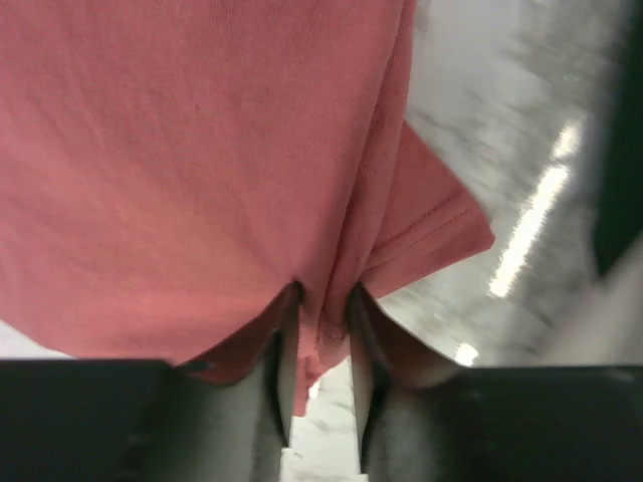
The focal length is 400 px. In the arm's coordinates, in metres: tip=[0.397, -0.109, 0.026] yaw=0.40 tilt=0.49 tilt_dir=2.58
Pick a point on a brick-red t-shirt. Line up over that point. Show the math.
Brick-red t-shirt: pixel (181, 151)
Where the gripper would land: (322, 291)
Error right in the image ≈ -0.054 m
Error up in the image ≈ 0.049 m
Image right, in the arm's axes = (cos(yaw), sin(yaw)) = (cos(0.40), sin(0.40)) = (0.921, 0.389)
Image up, in the arm's axes = (-sin(yaw), cos(yaw)) = (-0.389, 0.921)
Move = error right × image right + error up × image up = -0.054 × (0.921, 0.389) + 0.049 × (-0.389, 0.921) = (-0.069, 0.024) m
New position = tip + move = (0.397, -0.109) + (-0.069, 0.024) = (0.328, -0.085) m
Distance to move = √((-0.069)² + 0.024²) = 0.073 m
Already lined up (within 0.02 m)? 0.073 ≥ 0.02, so no
